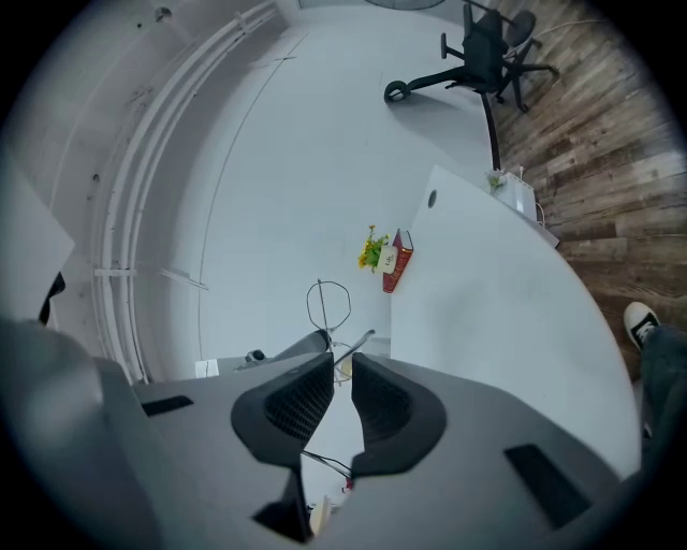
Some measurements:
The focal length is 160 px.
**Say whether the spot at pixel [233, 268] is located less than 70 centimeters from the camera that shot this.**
no

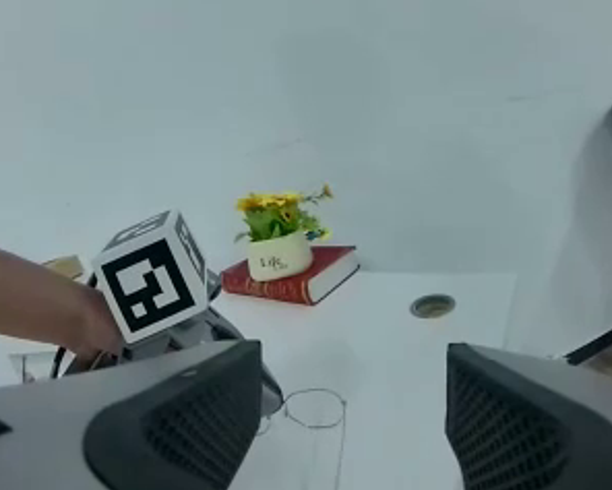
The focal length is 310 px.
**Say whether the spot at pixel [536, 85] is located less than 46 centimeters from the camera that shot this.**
no

